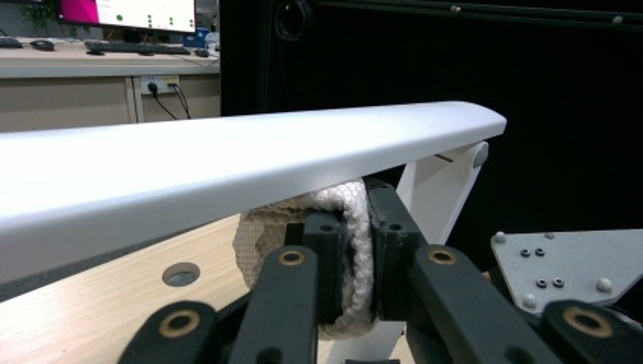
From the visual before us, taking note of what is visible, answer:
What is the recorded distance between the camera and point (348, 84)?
125.9 centimetres

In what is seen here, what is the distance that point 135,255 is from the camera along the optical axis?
0.48m

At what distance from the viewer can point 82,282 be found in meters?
0.42

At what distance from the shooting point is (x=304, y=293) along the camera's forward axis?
60 millimetres

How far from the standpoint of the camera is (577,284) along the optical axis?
0.507 feet

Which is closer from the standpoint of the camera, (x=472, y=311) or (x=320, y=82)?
(x=472, y=311)

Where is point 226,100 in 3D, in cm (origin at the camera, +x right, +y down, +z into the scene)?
(-42.1, -36.3, 146.1)

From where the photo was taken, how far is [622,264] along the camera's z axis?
15.3 cm

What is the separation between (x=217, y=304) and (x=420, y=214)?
0.34 m

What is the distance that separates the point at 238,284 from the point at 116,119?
1330mm

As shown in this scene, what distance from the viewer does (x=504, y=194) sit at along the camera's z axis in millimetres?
998

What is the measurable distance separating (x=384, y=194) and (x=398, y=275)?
28 millimetres

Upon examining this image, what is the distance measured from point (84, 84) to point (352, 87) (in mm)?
1059

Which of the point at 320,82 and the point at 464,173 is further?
the point at 320,82

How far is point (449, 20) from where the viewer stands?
0.97 meters

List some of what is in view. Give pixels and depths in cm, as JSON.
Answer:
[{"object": "white knitted cloth", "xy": [358, 235], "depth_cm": 8.7}]

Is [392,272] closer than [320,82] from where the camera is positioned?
Yes

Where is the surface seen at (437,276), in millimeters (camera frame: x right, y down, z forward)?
(23, 18, 64)
